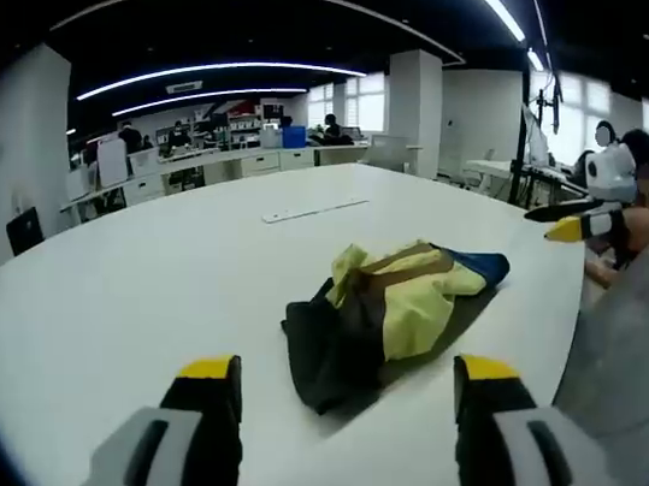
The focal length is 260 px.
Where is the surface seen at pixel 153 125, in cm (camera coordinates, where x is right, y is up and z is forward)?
(-456.1, 310.2, 503.1)

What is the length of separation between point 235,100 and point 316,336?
738.7cm

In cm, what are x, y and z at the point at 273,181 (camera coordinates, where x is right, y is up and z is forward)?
(-20.4, 24.8, 98.3)

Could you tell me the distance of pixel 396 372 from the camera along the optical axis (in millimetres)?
205

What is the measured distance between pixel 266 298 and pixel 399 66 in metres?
5.098

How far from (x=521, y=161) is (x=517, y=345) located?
0.939 m

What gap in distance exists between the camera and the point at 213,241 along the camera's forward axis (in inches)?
18.78

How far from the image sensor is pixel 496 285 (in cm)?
31.0

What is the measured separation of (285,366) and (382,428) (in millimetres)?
106

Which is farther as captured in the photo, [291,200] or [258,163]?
[258,163]

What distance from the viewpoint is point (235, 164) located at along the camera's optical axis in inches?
96.72

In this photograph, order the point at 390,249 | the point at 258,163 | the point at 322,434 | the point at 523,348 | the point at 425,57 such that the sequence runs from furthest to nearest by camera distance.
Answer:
the point at 425,57 → the point at 258,163 → the point at 390,249 → the point at 523,348 → the point at 322,434

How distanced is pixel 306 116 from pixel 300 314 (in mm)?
7493

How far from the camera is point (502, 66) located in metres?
3.066

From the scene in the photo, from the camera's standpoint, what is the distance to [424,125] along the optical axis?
3.934 m

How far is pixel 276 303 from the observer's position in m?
0.303

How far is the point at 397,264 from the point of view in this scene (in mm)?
269

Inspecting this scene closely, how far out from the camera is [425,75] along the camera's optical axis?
3.549 metres

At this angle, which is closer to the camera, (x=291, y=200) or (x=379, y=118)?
(x=291, y=200)

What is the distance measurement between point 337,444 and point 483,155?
209.45 inches

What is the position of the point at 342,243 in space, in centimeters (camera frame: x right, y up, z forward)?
(3.2, -0.1, 45.2)

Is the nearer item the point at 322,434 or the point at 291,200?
the point at 322,434

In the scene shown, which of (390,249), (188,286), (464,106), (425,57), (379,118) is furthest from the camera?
(379,118)
